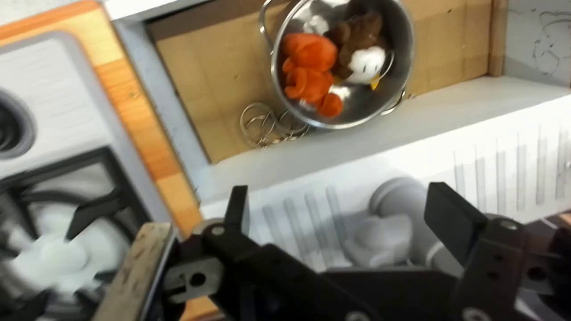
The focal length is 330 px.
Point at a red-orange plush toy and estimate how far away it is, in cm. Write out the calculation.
Pixel: (310, 50)
Endpoints: (307, 33), (314, 105)
Size in the image = √((314 − 307)² + (105 − 33)²) = 72 px
Real size ≈ 6.1 cm
Depth = focal length × real size / size in the image = 330 × 6.1 / 72 = 28.0 cm
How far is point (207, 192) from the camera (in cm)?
28.7
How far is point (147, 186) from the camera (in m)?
0.239
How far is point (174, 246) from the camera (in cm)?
10.6
